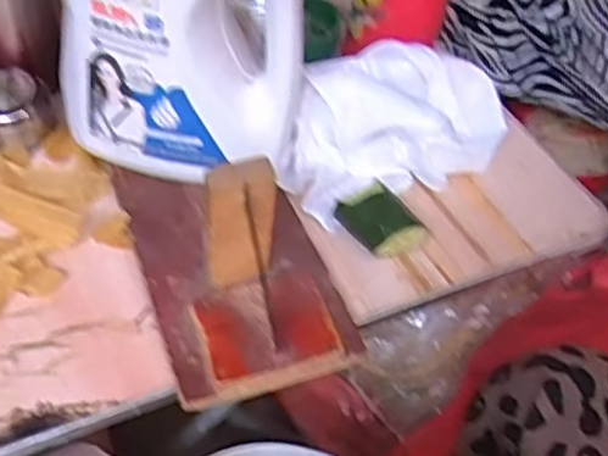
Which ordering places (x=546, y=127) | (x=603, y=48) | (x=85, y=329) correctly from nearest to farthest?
(x=85, y=329), (x=603, y=48), (x=546, y=127)

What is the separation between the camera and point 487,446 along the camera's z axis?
487mm

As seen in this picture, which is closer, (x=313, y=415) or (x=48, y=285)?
(x=48, y=285)

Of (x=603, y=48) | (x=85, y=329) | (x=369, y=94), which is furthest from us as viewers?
(x=603, y=48)

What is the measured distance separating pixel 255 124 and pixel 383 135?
0.364 feet

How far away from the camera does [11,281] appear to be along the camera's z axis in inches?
18.68

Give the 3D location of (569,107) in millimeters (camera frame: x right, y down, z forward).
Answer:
(375, -170, 1054)

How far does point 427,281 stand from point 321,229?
0.084m

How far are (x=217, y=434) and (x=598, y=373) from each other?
0.423 metres

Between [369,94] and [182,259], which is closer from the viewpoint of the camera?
[182,259]

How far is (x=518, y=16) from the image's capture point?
100.7 cm

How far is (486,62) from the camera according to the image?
108.4cm

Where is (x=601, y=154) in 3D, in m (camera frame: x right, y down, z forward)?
(0.510, -0.127, 1.285)

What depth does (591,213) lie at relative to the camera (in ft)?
1.877

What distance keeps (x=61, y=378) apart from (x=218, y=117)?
193 mm

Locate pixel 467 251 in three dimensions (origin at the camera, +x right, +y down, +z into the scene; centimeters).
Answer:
(11.9, 1.7, 54.0)

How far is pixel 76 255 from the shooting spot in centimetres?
50.8

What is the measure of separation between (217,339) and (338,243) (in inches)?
5.19

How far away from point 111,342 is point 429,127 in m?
0.270

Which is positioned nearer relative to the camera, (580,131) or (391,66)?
(391,66)

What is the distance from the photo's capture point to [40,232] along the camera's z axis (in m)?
0.503

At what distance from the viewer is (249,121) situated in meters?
0.493

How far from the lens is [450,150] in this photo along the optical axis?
0.557 metres
